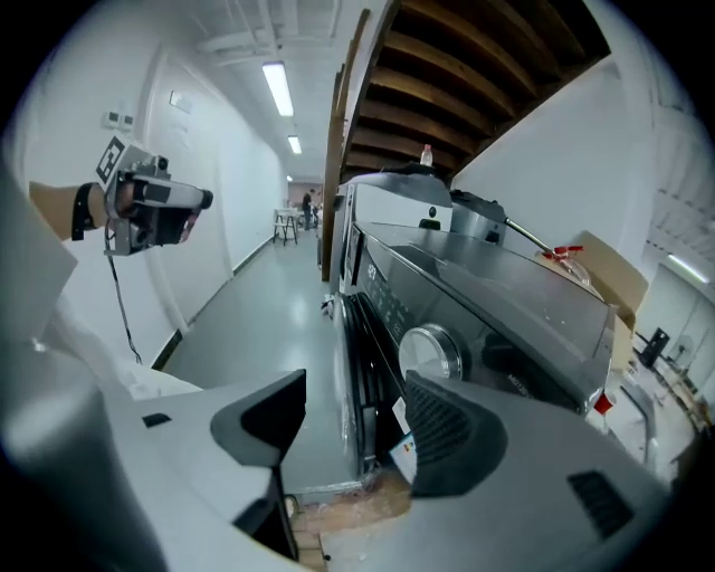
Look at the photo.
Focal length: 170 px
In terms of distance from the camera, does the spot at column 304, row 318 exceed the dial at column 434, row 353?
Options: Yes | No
Yes
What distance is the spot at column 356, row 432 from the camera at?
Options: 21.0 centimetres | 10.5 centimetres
21.0 centimetres
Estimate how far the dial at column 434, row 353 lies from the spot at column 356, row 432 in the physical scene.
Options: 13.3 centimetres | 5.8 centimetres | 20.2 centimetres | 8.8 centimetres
20.2 centimetres
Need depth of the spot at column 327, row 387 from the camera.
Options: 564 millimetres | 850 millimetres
850 millimetres
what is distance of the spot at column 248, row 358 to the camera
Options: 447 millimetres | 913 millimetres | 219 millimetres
913 millimetres
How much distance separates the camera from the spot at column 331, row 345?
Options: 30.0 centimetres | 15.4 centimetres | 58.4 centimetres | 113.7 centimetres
113.7 centimetres
